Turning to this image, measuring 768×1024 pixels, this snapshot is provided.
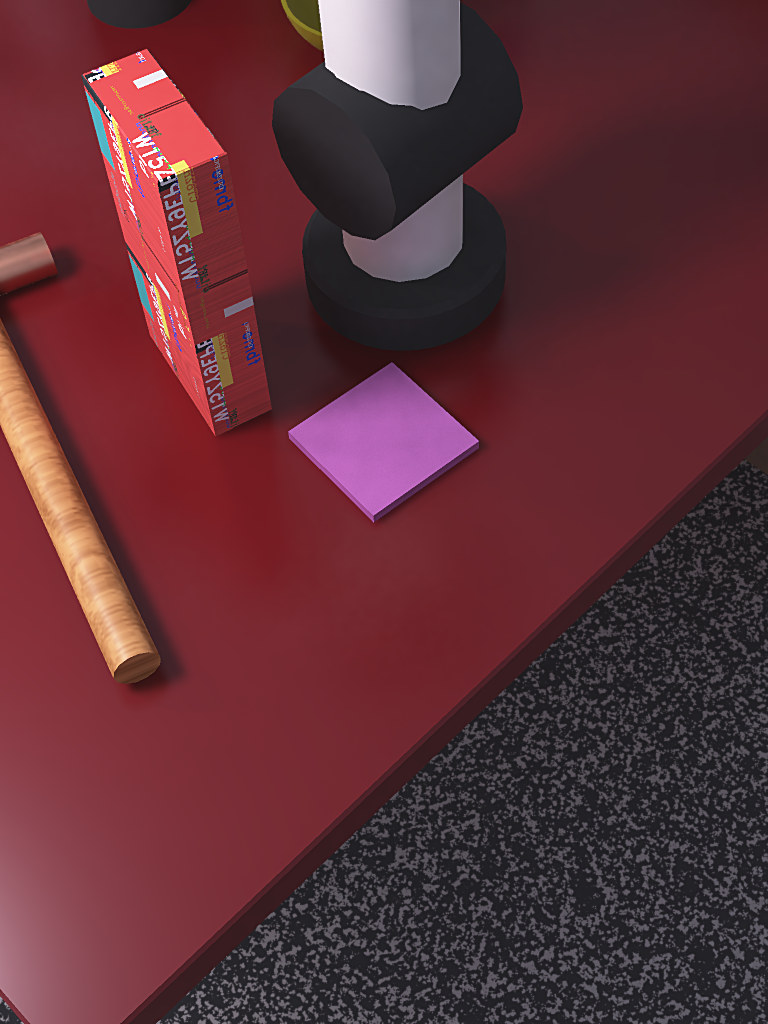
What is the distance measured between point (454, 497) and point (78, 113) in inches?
15.62

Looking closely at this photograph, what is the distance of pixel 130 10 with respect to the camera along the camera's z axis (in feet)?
3.41

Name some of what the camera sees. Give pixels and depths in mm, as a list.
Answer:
- tile (383, 441): 834 mm

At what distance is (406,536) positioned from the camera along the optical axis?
0.81 metres

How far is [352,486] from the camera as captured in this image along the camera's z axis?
0.82 meters

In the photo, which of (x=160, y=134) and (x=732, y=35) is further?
(x=732, y=35)

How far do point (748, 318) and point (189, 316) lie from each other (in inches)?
12.94

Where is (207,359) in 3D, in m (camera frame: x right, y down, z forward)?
(-0.092, -0.080, 0.797)

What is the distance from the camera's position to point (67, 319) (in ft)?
2.96

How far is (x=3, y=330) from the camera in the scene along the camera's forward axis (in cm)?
87.6

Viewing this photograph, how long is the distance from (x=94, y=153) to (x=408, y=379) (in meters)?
0.28

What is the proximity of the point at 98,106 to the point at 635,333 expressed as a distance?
330 millimetres

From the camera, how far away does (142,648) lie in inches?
29.45

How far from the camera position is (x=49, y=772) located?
0.74 metres

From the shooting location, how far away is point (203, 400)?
832 mm

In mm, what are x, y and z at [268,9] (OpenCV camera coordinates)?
(-80, -348, 1057)

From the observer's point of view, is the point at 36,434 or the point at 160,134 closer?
the point at 160,134

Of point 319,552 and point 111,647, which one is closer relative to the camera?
point 111,647
